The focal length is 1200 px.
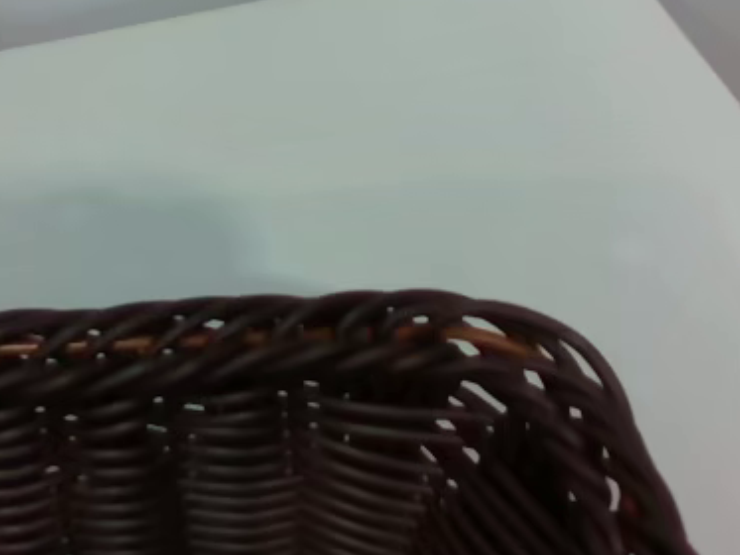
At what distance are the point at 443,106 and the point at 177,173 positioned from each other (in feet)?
0.37

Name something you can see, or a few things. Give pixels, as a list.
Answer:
- brown basket (233, 498)

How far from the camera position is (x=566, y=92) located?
495 millimetres

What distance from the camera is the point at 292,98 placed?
48.7 cm

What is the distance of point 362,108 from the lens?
484 millimetres

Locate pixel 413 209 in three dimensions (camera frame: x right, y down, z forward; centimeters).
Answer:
(1.6, -2.6, 45.1)

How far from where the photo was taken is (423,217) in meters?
0.45

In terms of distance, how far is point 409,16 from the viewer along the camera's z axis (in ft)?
1.71

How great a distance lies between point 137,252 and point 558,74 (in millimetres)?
192

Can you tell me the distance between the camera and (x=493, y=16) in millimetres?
524

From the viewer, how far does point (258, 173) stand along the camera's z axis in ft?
1.51

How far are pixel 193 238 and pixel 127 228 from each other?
0.084 feet

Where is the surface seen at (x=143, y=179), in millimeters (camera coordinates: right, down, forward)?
(-87, -38, 459)

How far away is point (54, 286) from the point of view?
16.85 inches

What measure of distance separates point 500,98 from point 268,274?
129 millimetres
